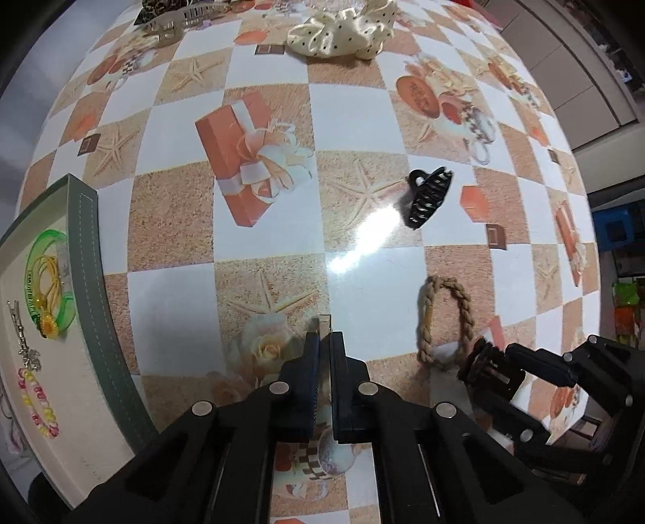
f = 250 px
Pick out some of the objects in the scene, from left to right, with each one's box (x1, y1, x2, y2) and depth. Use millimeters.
black hair claw clip: [406, 167, 454, 229], 132 mm
brown braided bracelet: [418, 275, 474, 369], 150 mm

